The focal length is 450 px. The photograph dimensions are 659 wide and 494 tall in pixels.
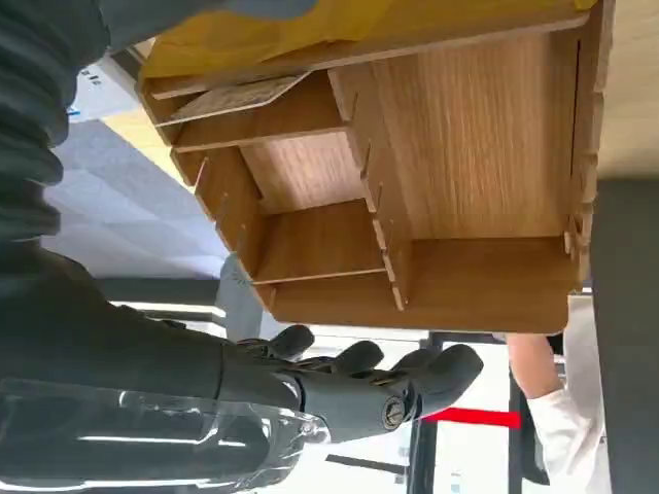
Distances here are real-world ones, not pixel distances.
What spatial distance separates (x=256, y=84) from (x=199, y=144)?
54 millimetres

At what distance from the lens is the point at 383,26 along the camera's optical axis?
0.594ft

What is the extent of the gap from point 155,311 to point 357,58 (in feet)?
13.247

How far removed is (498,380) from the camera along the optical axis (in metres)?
3.476

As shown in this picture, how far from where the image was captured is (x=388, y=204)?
0.805ft

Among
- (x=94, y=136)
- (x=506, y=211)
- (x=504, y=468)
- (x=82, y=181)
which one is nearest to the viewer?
(x=506, y=211)

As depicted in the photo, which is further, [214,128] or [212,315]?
[212,315]

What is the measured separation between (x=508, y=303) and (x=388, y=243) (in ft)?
0.259

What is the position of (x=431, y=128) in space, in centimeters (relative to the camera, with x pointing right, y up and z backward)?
(5.5, 6.3, -23.5)

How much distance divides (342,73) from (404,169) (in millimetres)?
83

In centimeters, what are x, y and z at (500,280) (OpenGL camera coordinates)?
(10.2, -2.0, -25.9)

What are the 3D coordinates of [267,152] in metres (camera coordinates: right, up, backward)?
(-0.038, 0.059, -0.282)

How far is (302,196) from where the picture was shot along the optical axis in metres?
0.298

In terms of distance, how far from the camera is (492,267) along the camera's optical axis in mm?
265

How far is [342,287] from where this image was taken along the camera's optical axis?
11.84 inches

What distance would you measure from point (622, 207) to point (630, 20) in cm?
13.5

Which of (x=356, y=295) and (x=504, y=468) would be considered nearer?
(x=356, y=295)

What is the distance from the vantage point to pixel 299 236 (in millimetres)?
297

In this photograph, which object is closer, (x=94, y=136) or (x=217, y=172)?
(x=217, y=172)

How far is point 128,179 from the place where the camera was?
2311 mm

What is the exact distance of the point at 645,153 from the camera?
28.9cm

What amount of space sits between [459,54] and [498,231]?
0.112m

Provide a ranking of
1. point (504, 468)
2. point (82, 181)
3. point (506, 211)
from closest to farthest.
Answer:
point (506, 211) → point (82, 181) → point (504, 468)
